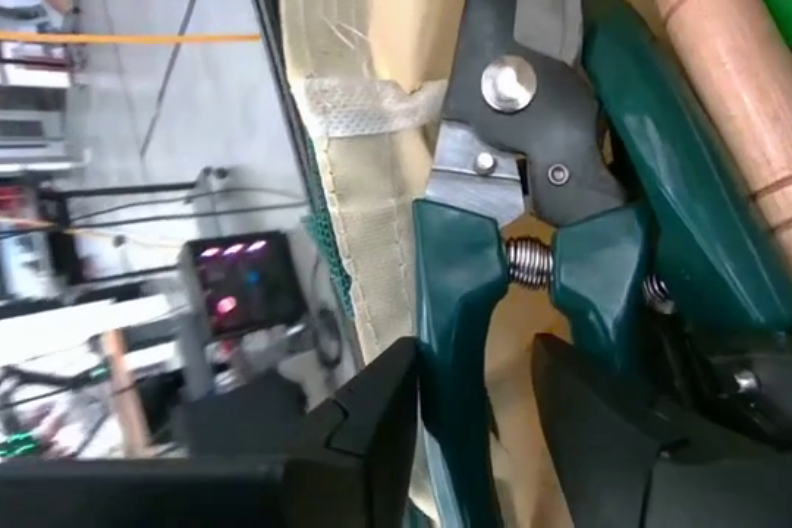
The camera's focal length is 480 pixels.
**Suppose the green handle @ x=602, y=247 gets towed away from the wooden tool handle @ x=754, y=93. Which side of the green handle @ x=602, y=247 is at the front, left or right?**
left

**To increase the gap between the green handle @ x=602, y=247 and the wooden tool handle @ x=754, y=93 by moving only the green handle @ x=602, y=247, do I sweep it left or right in the image?**
left

